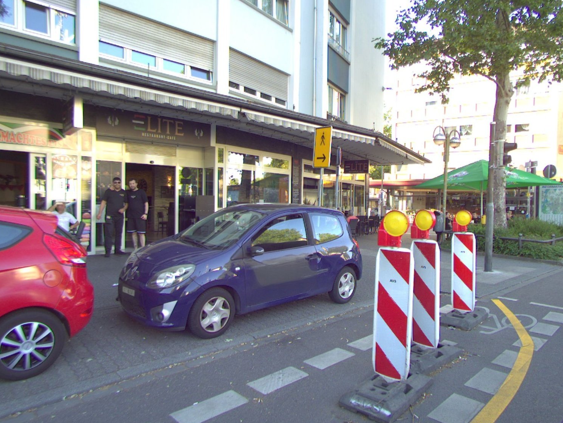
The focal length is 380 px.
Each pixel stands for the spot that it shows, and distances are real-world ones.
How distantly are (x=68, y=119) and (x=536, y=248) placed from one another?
11970mm

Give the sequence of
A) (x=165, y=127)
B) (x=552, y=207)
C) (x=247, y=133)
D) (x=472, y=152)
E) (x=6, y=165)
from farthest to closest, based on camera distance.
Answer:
(x=472, y=152)
(x=552, y=207)
(x=6, y=165)
(x=247, y=133)
(x=165, y=127)

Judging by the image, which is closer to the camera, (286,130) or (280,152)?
(286,130)

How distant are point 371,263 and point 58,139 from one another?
25.1 feet

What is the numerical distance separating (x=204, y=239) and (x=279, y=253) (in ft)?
3.20

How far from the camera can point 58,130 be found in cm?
838

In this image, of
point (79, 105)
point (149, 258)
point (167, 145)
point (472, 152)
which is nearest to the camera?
point (149, 258)

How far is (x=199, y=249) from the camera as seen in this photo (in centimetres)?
443

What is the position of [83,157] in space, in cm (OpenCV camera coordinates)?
(-452, -118, 870)

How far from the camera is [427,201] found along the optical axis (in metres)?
41.8

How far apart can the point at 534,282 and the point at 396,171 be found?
1111 inches

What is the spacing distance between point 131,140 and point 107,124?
109 cm

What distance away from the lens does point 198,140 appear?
1051 centimetres

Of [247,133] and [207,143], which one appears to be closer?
[207,143]

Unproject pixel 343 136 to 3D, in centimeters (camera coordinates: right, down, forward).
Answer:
(184, -215, 1116)

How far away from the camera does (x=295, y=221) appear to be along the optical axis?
565 cm

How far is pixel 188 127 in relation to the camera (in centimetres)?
1033

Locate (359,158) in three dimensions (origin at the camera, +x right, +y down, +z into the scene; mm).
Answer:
(3562, -2334, 17151)

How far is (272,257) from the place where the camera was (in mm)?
4783

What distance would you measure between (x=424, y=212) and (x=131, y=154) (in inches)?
1426

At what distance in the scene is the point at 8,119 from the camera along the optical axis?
779 cm

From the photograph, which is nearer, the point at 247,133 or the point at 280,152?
the point at 247,133

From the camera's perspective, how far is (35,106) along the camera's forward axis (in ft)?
26.6
